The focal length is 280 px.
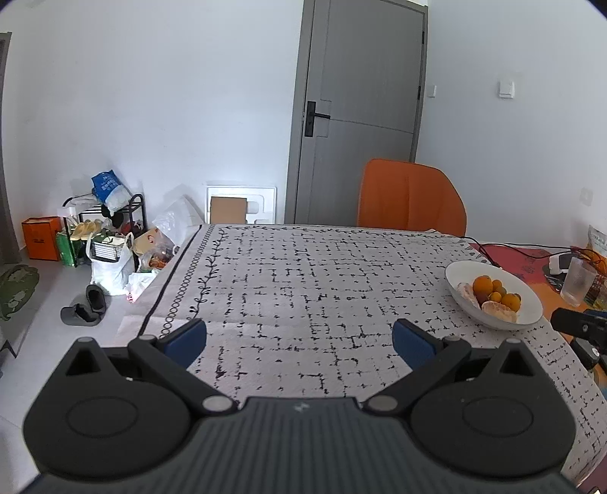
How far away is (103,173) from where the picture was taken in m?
1.500

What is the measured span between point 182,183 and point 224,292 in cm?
160.0

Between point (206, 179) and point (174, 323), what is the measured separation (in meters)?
1.609

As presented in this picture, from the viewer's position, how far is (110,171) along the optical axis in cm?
157.7

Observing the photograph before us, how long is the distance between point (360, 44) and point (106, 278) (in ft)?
7.223

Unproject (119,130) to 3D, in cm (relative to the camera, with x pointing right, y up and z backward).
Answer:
(-124.4, 84.3, -150.3)

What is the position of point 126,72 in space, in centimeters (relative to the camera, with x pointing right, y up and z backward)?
(-116.8, 121.3, -131.8)

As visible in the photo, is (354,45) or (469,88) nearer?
(469,88)

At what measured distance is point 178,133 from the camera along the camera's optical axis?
5.224 ft

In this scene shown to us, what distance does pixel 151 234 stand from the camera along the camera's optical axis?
1653mm

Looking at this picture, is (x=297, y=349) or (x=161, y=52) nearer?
(x=297, y=349)

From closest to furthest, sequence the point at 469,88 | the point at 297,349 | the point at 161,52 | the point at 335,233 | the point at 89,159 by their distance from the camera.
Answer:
1. the point at 297,349
2. the point at 335,233
3. the point at 469,88
4. the point at 161,52
5. the point at 89,159

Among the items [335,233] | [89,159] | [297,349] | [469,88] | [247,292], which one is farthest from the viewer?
[89,159]

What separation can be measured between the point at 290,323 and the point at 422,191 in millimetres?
835

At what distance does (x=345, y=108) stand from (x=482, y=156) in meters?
0.921

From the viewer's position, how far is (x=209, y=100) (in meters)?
1.526

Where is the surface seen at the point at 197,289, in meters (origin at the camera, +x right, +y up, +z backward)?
(-0.156, -0.053, -0.400)

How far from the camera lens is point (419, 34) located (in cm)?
142.0

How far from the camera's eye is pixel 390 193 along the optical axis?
3.045ft

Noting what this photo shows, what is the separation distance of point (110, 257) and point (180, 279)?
1.381m

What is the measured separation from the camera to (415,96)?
1638 mm

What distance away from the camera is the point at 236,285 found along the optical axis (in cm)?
42.3

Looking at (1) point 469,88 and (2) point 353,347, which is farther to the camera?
(1) point 469,88
